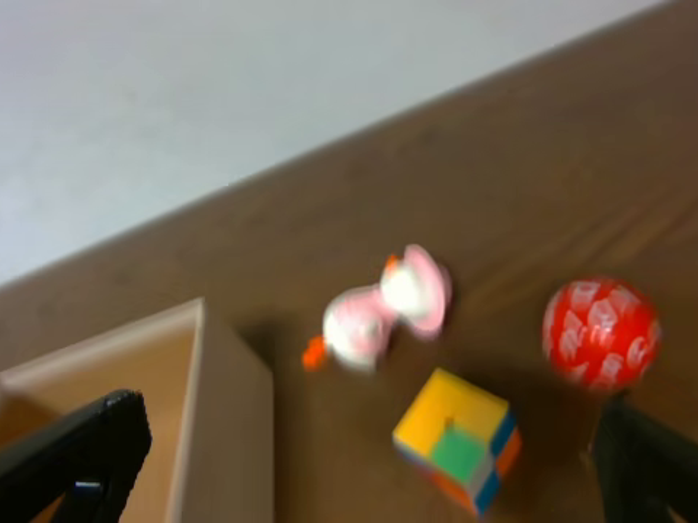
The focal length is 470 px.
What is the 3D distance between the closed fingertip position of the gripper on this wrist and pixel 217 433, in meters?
0.216

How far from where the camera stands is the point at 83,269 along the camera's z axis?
64.7 centimetres

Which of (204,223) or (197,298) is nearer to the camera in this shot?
(197,298)

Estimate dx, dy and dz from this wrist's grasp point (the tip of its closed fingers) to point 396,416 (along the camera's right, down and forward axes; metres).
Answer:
(0.031, 0.074, 0.236)

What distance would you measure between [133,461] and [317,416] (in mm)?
271

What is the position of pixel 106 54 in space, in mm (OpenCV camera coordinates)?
(-267, -229, 524)

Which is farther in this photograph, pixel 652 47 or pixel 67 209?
pixel 67 209

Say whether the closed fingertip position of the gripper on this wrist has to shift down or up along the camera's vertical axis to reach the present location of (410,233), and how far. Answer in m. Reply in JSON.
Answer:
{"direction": "up", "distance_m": 0.062}

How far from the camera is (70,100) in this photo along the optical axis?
552mm

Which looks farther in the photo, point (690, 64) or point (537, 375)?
point (690, 64)

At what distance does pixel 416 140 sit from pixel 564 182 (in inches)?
7.55

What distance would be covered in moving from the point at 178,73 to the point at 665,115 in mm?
511

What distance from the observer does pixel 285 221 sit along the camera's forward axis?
0.543 metres

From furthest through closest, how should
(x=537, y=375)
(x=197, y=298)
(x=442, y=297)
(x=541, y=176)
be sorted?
(x=197, y=298)
(x=541, y=176)
(x=442, y=297)
(x=537, y=375)

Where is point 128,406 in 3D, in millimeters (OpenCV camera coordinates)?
(-43, 28, 94)

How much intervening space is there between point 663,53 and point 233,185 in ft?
1.755

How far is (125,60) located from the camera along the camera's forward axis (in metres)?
0.529

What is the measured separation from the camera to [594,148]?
434 millimetres

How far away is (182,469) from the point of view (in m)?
0.239

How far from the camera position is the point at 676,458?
0.068m

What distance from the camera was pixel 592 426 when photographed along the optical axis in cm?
27.7

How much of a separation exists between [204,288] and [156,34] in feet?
0.925

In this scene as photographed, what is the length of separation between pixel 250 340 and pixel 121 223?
1.160 ft

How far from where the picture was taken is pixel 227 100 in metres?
0.571

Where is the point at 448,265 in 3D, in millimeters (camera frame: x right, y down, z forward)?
(86, 3, 406)

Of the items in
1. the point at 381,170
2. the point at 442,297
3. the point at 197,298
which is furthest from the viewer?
the point at 381,170

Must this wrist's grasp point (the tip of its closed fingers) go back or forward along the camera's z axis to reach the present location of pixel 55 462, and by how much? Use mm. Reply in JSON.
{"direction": "back", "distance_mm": 22}
